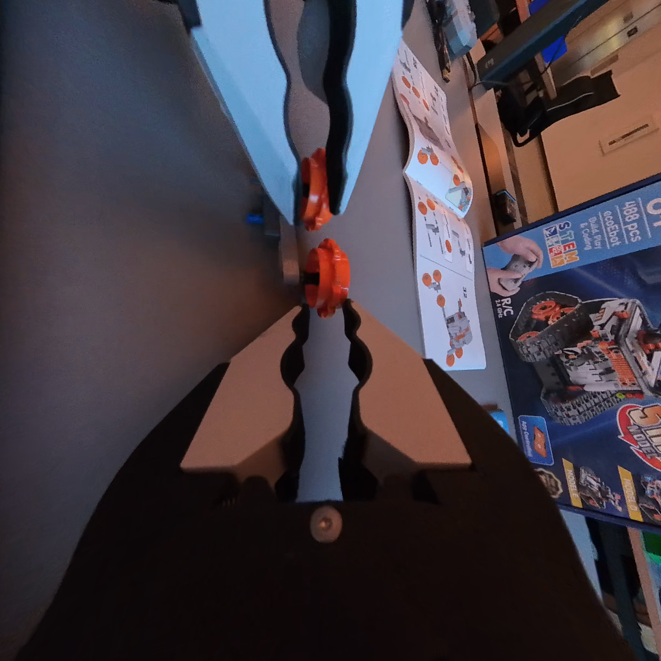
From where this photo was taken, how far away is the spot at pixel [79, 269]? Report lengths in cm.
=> 10
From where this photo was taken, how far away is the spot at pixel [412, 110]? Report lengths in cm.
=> 28
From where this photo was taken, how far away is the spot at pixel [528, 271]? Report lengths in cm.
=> 33
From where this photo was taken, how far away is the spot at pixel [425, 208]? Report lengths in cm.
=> 26
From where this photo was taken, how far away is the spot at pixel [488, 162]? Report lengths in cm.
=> 46
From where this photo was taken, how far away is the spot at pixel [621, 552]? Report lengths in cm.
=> 120
